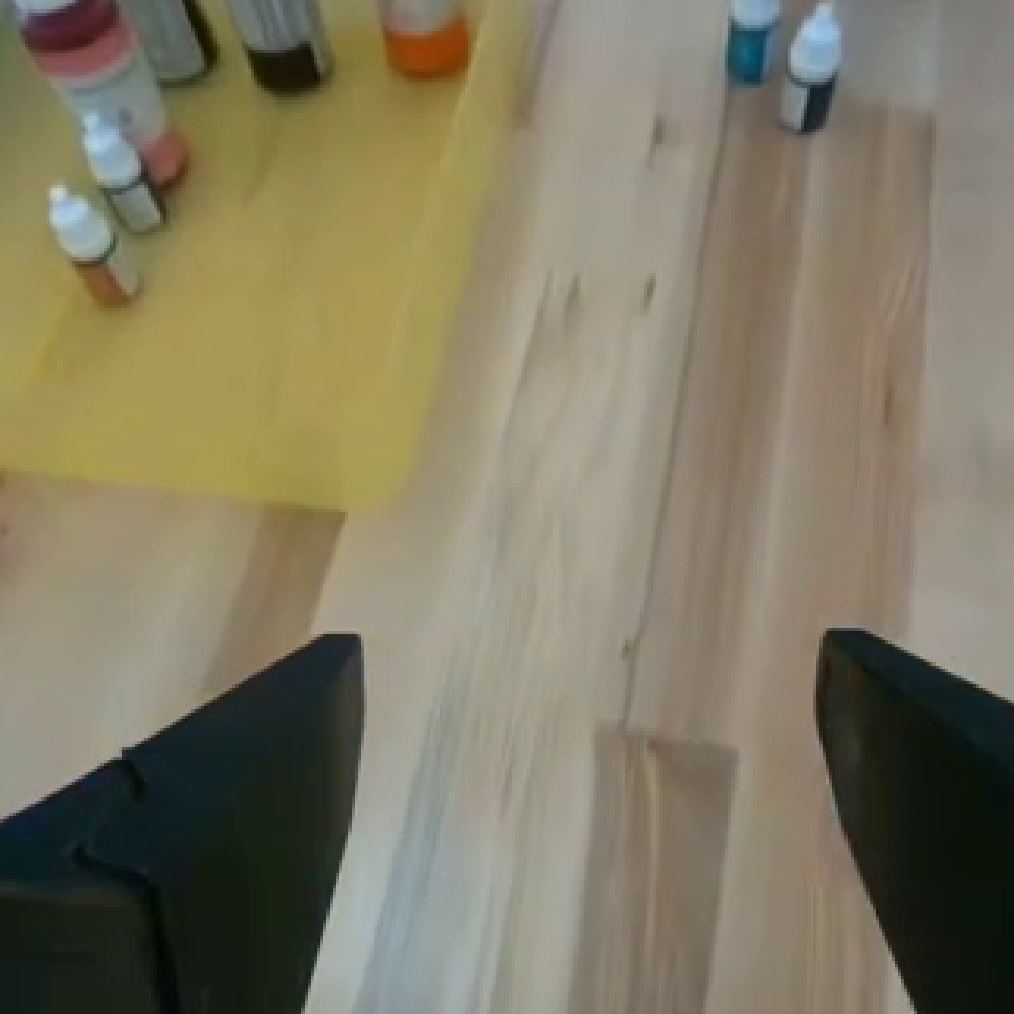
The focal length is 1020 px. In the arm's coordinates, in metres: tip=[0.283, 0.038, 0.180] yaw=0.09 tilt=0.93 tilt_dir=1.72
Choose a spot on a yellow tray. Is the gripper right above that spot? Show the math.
Yellow tray: at (243, 387)
Spot straight below the gripper: (604, 965)
Gap right in the image ~ -0.117 m
Gap up in the image ~ 0.185 m
Image right, in the arm's axes = (cos(yaw), sin(yaw)) = (cos(0.09), sin(0.09)) = (0.996, 0.090)
Image up, in the arm's axes = (-sin(yaw), cos(yaw)) = (-0.090, 0.996)
Move = gap right * image right + gap up * image up = -0.117 * (0.996, 0.090) + 0.185 * (-0.090, 0.996) = (-0.133, 0.174) m
New position = tip + move = (0.283, 0.038) + (-0.133, 0.174) = (0.150, 0.212) m
Length of the move = sqrt((-0.133)**2 + 0.174**2) = 0.219 m
Lined up (within 0.02 m)? 0.219 >= 0.02, so no
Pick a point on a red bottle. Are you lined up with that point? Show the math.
Red bottle: at (76, 36)
Spot straight below the gripper: (604, 965)
Gap right in the image ~ -0.161 m
Gap up in the image ~ 0.273 m
Image right, in the arm's axes = (cos(yaw), sin(yaw)) = (cos(0.09), sin(0.09)) = (0.996, 0.090)
Image up, in the arm's axes = (-sin(yaw), cos(yaw)) = (-0.090, 0.996)
Move = gap right * image right + gap up * image up = -0.161 * (0.996, 0.090) + 0.273 * (-0.090, 0.996) = (-0.185, 0.257) m
New position = tip + move = (0.283, 0.038) + (-0.185, 0.257) = (0.098, 0.295) m
Length of the move = sqrt((-0.185)**2 + 0.257**2) = 0.317 m
Lined up (within 0.02 m)? 0.317 >= 0.02, so no
